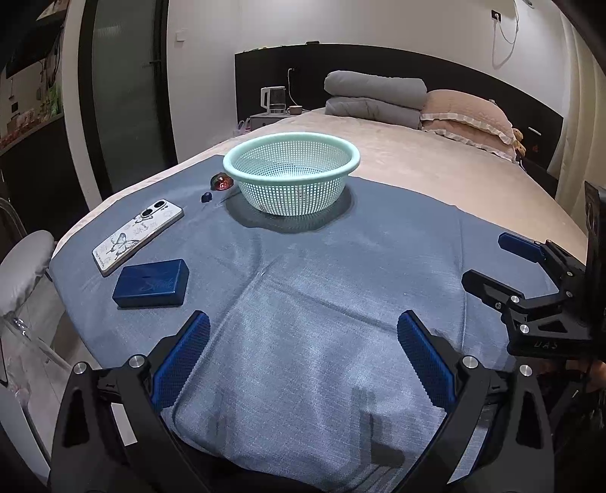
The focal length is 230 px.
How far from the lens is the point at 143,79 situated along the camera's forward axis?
98.3 centimetres

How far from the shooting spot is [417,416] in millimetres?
127

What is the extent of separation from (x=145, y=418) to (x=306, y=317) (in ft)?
0.547

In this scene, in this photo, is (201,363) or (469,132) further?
(469,132)

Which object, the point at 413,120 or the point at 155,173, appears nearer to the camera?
the point at 413,120

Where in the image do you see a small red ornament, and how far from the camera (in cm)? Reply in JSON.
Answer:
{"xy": [222, 181], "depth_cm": 40.5}

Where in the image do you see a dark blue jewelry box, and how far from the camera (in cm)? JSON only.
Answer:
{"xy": [151, 283], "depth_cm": 20.7}

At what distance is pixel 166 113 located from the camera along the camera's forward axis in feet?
4.185

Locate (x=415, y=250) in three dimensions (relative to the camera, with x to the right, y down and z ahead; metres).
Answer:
(0.142, 0.004, 0.269)

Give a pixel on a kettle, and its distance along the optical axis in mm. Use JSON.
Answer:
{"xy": [273, 101], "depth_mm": 1547}

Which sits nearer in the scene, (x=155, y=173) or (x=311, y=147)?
(x=311, y=147)

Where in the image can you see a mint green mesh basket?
(292, 173)

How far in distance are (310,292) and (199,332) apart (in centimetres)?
13.6

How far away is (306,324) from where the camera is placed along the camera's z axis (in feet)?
0.636

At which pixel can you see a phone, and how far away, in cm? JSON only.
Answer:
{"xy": [138, 235], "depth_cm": 28.1}

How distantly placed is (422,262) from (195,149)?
1.981 m

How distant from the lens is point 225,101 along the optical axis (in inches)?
70.81

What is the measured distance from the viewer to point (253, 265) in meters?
0.248

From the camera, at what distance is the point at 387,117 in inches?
45.97

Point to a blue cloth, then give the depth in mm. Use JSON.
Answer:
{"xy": [310, 288], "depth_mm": 223}

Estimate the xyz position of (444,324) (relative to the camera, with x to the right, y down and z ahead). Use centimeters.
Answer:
(13.4, 7.3, 18.2)

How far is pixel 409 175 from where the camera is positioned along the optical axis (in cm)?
46.6

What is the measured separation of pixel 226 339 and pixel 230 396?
0.165ft
